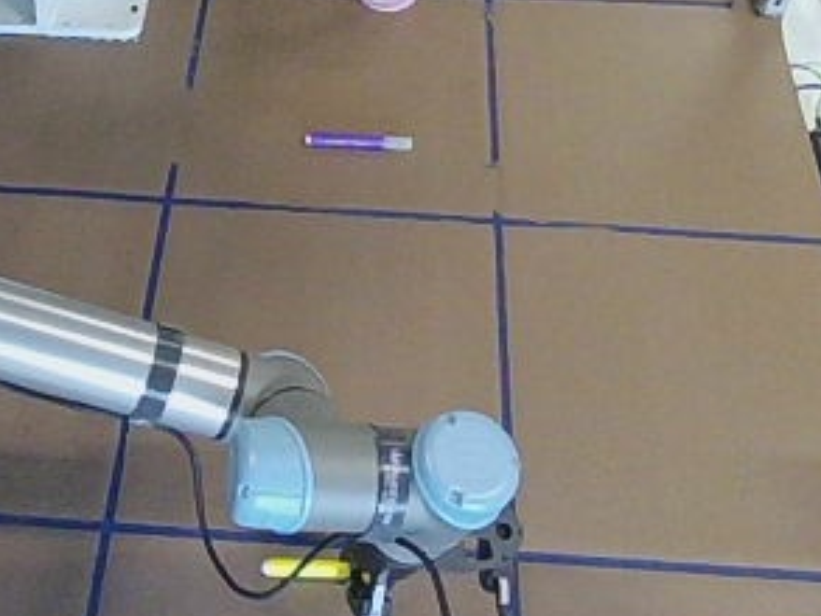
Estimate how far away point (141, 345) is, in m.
0.79
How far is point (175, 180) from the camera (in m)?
1.28
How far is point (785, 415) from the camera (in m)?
1.09
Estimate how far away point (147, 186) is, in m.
1.27
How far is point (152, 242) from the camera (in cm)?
122.3
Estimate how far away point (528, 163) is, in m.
1.29
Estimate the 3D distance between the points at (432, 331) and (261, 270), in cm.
20.9
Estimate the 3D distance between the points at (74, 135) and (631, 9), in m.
0.79
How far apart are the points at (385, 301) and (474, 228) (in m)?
0.15
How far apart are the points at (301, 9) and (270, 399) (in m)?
0.80
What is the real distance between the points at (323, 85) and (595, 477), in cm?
60.7
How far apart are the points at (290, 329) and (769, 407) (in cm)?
51.9
